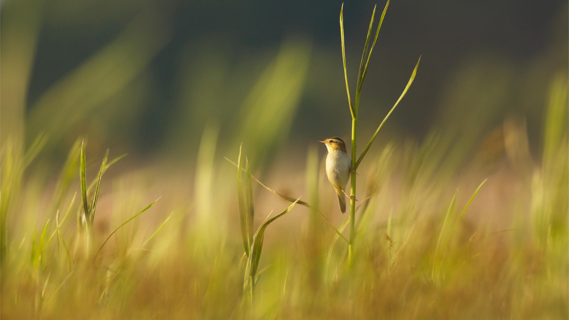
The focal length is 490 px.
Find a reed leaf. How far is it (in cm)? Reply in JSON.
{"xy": [344, 59], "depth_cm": 72.1}
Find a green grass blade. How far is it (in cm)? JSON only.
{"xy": [296, 201], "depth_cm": 69.4}
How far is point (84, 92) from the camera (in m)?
0.745
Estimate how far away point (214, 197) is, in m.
0.934
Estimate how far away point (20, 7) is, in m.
0.744
